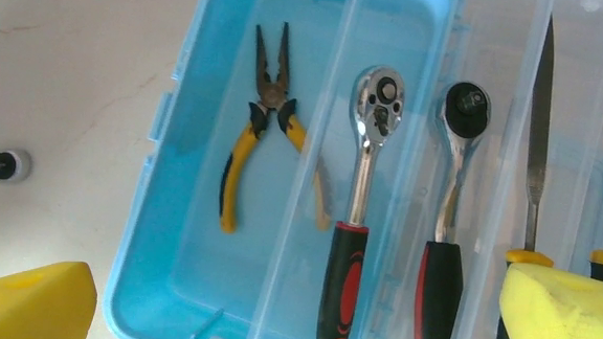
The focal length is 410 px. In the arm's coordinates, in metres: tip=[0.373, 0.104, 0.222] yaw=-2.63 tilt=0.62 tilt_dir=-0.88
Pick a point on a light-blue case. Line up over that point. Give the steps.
Light-blue case: pixel (174, 236)
Where the gripper would land: (327, 235)
Error right in the picture ≈ -0.115 m
Error up in the picture ≈ -0.009 m
Picture right, in the arm's axes = (cos(yaw), sin(yaw)) = (cos(-2.63), sin(-2.63)) = (-0.872, -0.490)
Picture up, in the arm's axes = (-sin(yaw), cos(yaw)) = (0.490, -0.872)
Move = error right × picture right + error up × picture up = -0.115 × (-0.872, -0.490) + (-0.009) × (0.490, -0.872) = (0.096, 0.064) m
Goal = tip + move = (0.373, 0.104) + (0.096, 0.064) = (0.469, 0.168) m
Distance to move = √(0.096² + 0.064²) = 0.115 m
Lined up already (within 0.02 m)? 0.115 ≥ 0.02, so no
